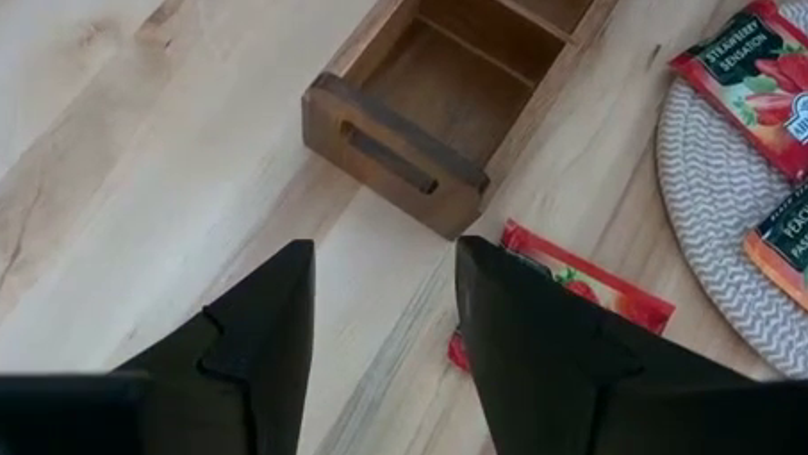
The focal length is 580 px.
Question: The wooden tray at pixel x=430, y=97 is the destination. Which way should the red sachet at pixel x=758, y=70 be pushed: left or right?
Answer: left

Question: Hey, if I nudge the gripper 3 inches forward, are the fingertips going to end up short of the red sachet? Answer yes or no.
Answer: Yes

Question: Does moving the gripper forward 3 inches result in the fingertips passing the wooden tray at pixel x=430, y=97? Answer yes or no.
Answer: No

